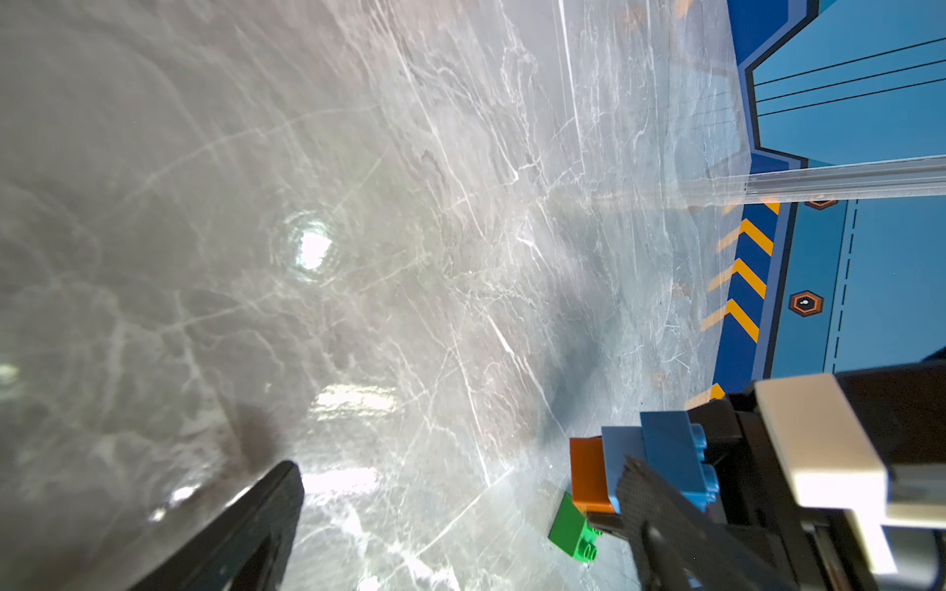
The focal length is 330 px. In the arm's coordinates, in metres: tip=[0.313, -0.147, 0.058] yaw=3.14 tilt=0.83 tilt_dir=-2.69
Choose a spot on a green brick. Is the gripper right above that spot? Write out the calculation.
Green brick: at (573, 536)
Going straight down, the gripper lands at: (382, 420)
Gap right in the image ~ 0.131 m
Gap up in the image ~ -0.124 m
Image right, in the arm's axes = (cos(yaw), sin(yaw)) = (cos(3.14), sin(3.14)) = (-1.000, 0.002)
Image up, in the arm's axes = (-sin(yaw), cos(yaw)) = (-0.002, -1.000)
Move = gap right * image right + gap up * image up = 0.131 * (-1.000, 0.002) + (-0.124) * (-0.002, -1.000) = (-0.131, 0.124) m
Target = tip + move = (0.313, -0.147) + (-0.131, 0.124) = (0.182, -0.023) m
Length of the move = sqrt((-0.131)**2 + 0.124**2) = 0.180 m
Lined up (within 0.02 m)? 0.180 >= 0.02, so no
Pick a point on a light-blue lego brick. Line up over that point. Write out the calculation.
Light-blue lego brick: at (622, 440)
Going straight down, the gripper lands at: (382, 420)
Gap right in the image ~ 0.102 m
Gap up in the image ~ -0.029 m
Image right, in the arm's axes = (cos(yaw), sin(yaw)) = (cos(3.14), sin(3.14)) = (-1.000, 0.002)
Image up, in the arm's axes = (-sin(yaw), cos(yaw)) = (-0.002, -1.000)
Move = gap right * image right + gap up * image up = 0.102 * (-1.000, 0.002) + (-0.029) * (-0.002, -1.000) = (-0.102, 0.029) m
Target = tip + move = (0.313, -0.147) + (-0.102, 0.029) = (0.211, -0.118) m
Length of the move = sqrt((-0.102)**2 + 0.029**2) = 0.106 m
Lined up already (within 0.02 m)? 0.106 >= 0.02, so no
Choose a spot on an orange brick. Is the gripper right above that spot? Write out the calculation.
Orange brick: at (589, 481)
Going straight down, the gripper lands at: (382, 420)
Gap right in the image ~ 0.096 m
Gap up in the image ~ -0.054 m
Image right, in the arm's axes = (cos(yaw), sin(yaw)) = (cos(3.14), sin(3.14)) = (-1.000, 0.002)
Image up, in the arm's axes = (-sin(yaw), cos(yaw)) = (-0.002, -1.000)
Move = gap right * image right + gap up * image up = 0.096 * (-1.000, 0.002) + (-0.054) * (-0.002, -1.000) = (-0.096, 0.054) m
Target = tip + move = (0.313, -0.147) + (-0.096, 0.054) = (0.217, -0.093) m
Length of the move = sqrt((-0.096)**2 + 0.054**2) = 0.110 m
Lined up (within 0.02 m)? 0.110 >= 0.02, so no
